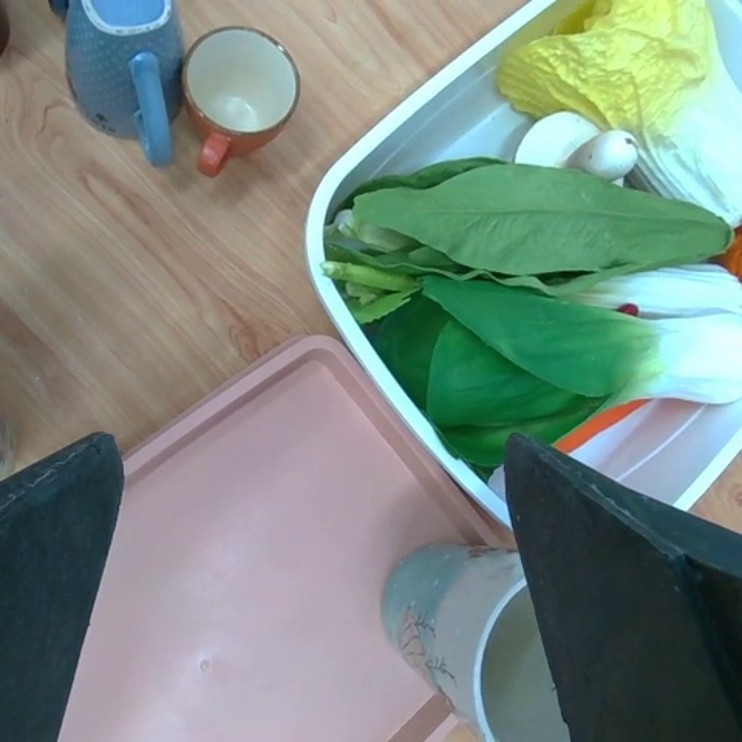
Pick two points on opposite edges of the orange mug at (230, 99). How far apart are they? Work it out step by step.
Real size ≈ 6.4 cm
Endpoints: (188, 108), (298, 86)
Size in the image = √((298 − 188)² + (108 − 86)²) = 112 px
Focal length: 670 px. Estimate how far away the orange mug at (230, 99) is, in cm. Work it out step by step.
Distance from the camera = focal length × real size ÷ size in the image = 670 × 6.4 ÷ 112 = 38.3 cm
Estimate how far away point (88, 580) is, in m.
0.124
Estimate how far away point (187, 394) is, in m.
0.391
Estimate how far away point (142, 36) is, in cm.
32.3
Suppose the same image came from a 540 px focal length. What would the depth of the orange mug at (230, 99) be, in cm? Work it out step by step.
Distance from the camera = focal length × real size ÷ size in the image = 540 × 6.4 ÷ 112 = 30.9 cm
